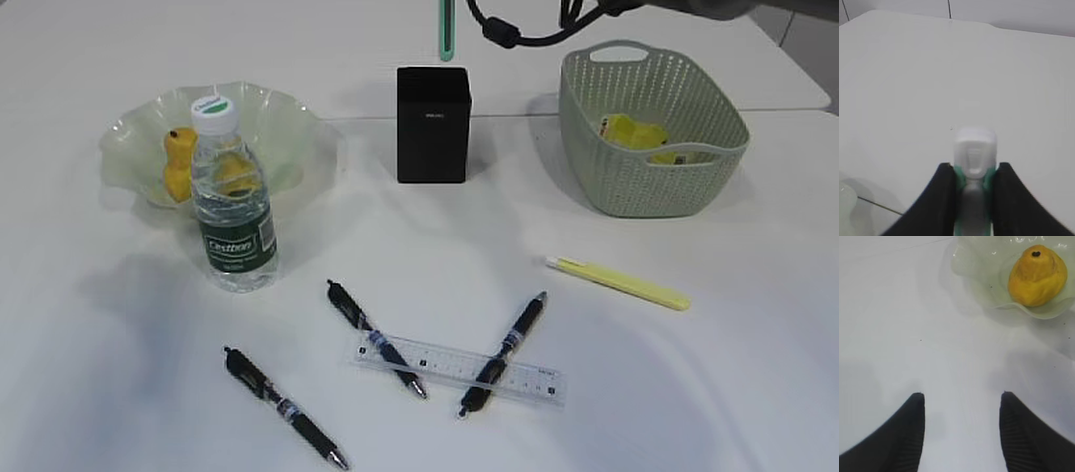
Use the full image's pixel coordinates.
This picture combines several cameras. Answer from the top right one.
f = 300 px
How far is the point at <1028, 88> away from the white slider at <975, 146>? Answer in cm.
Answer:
Around 48.0 cm.
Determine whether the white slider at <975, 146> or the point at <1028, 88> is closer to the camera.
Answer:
The white slider at <975, 146>.
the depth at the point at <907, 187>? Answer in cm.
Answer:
Roughly 41.3 cm from the viewpoint.
